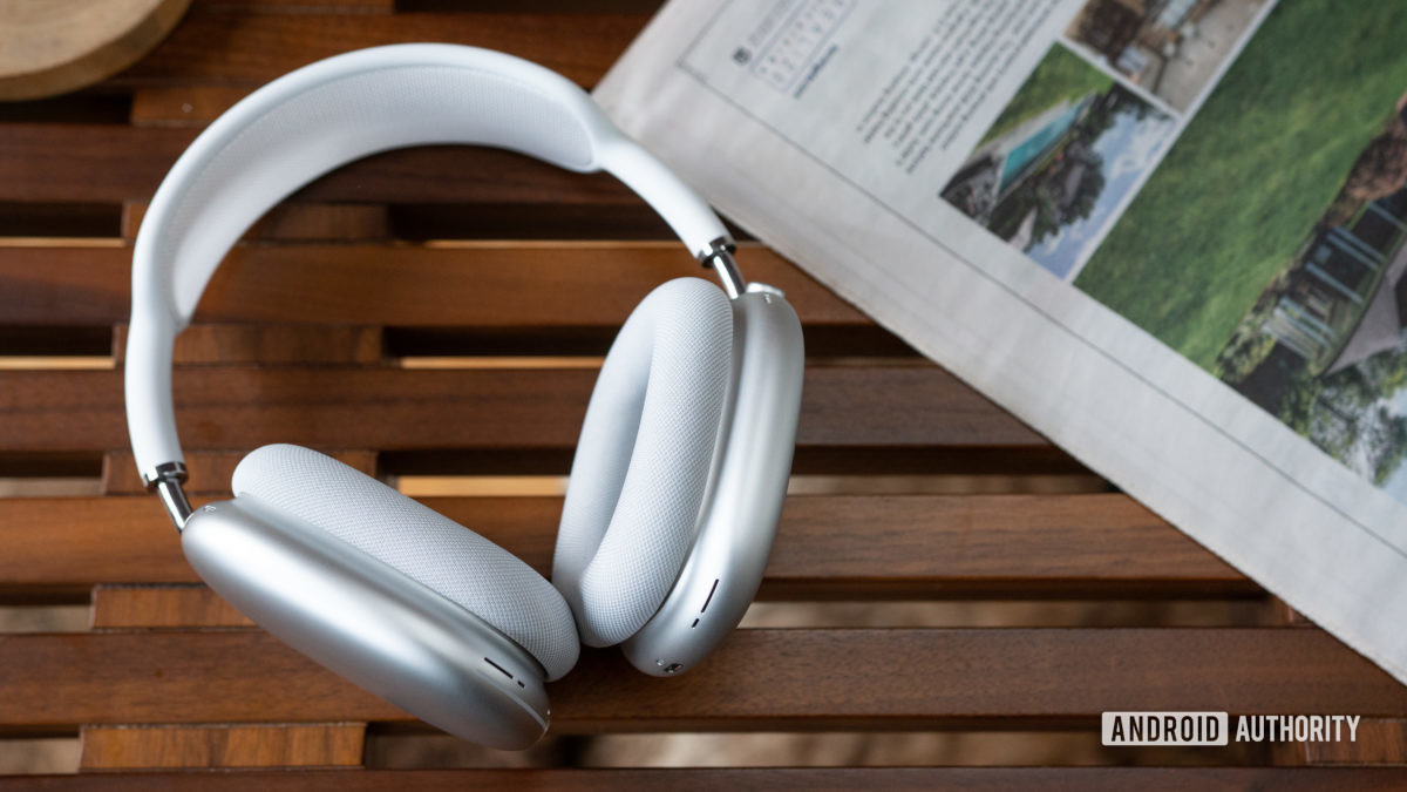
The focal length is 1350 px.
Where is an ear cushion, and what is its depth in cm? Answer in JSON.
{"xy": [645, 458], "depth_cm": 32.4}
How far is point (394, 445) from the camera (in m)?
0.418
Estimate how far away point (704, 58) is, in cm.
46.5
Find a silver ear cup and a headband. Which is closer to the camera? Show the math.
Silver ear cup: pixel (733, 492), depth ≈ 32.4 cm
Headband: pixel (337, 137), depth ≈ 42.0 cm
Depths: 32.4 < 42.0
Closer: silver ear cup
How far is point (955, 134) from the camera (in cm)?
45.4
